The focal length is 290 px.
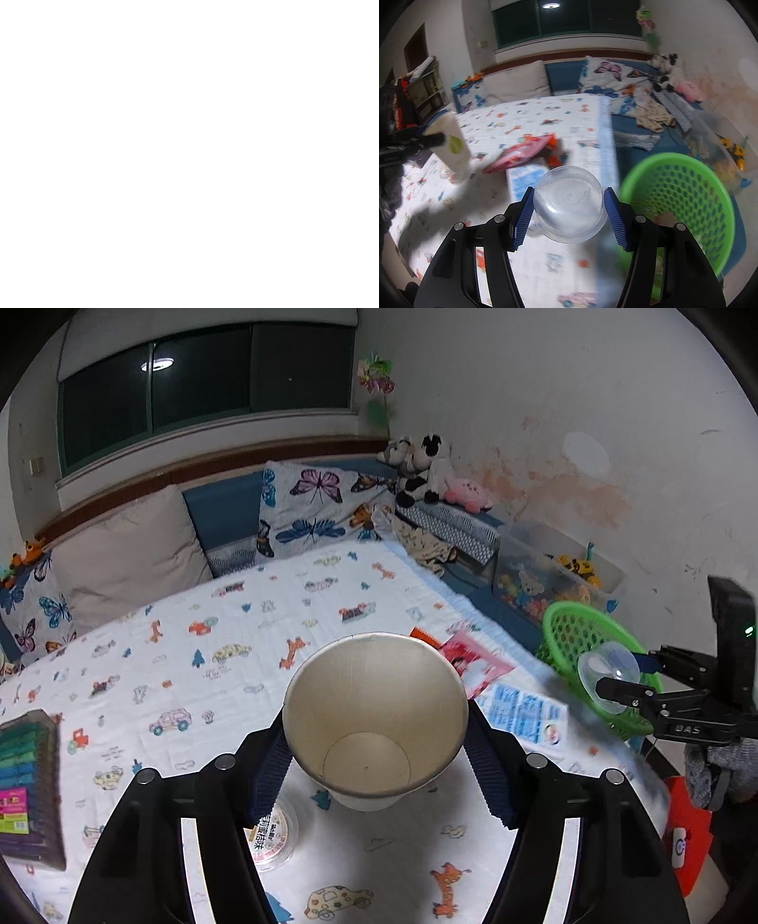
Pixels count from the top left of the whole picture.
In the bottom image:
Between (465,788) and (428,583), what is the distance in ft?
1.036

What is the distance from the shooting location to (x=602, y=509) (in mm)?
719

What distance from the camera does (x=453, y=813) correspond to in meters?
0.199

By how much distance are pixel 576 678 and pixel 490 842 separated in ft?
0.705

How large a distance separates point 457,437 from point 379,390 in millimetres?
456

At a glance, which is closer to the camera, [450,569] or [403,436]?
[450,569]

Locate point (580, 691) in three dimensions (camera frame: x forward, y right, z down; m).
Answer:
(0.280, 0.239, 0.071)

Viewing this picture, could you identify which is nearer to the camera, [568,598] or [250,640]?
[250,640]

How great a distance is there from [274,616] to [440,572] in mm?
785

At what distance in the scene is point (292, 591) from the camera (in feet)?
1.372

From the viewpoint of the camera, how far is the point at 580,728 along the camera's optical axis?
25.7 cm

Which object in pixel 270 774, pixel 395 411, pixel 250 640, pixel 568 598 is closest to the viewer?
pixel 270 774

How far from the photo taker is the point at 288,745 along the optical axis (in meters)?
0.094

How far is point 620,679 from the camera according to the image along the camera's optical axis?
0.575 feet

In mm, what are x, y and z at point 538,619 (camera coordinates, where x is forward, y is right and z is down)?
(829, 512, -37)

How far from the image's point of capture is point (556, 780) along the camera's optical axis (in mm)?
61

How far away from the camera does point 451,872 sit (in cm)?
16.0
